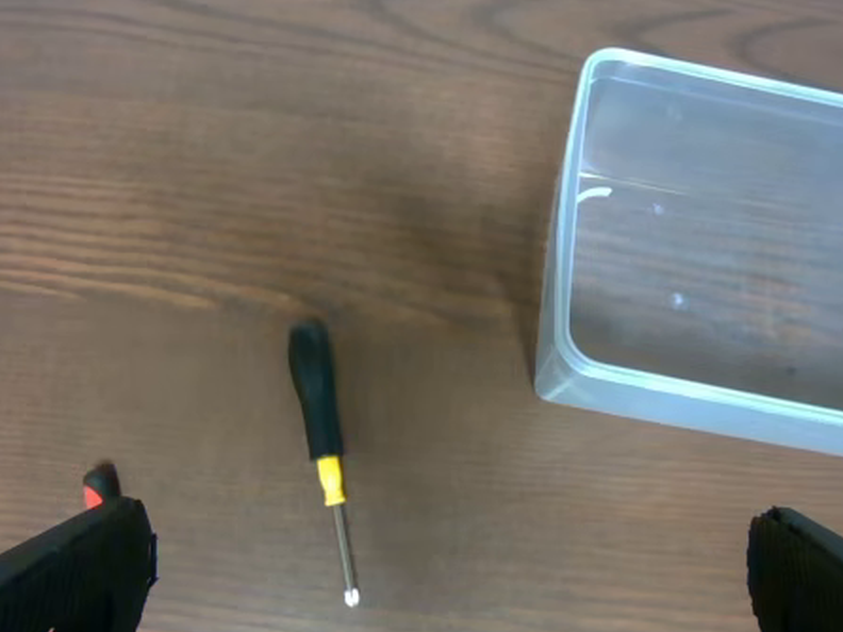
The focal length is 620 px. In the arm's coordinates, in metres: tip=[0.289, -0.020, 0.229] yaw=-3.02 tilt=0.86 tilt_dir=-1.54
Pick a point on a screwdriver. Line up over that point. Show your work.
Screwdriver: at (314, 414)
Going straight down, the gripper lands at: (397, 567)
Gap right in the image ≈ -0.048 m
Gap up in the image ≈ 0.075 m
Image right, in the arm's axes = (cos(yaw), sin(yaw)) = (cos(-3.02), sin(-3.02)) = (-0.993, -0.121)
Image up, in the arm's axes = (-sin(yaw), cos(yaw)) = (0.121, -0.993)
Move = gap right × image right + gap up × image up = -0.048 × (-0.993, -0.121) + 0.075 × (0.121, -0.993) = (0.057, -0.069) m
Target = tip + move = (0.289, -0.020) + (0.057, -0.069) = (0.346, -0.089) m
Length of the move = √(0.057² + (-0.069)²) = 0.089 m
Lined up to begin with (within 0.02 m)? 0.089 ≥ 0.02, so no
